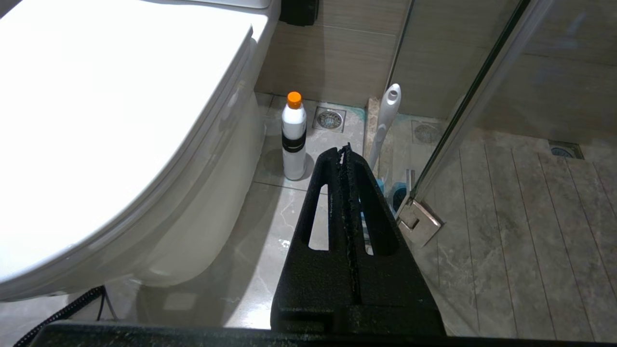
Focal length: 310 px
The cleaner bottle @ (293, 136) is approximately 5.9cm in width.
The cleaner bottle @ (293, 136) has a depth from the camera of 74.1cm.
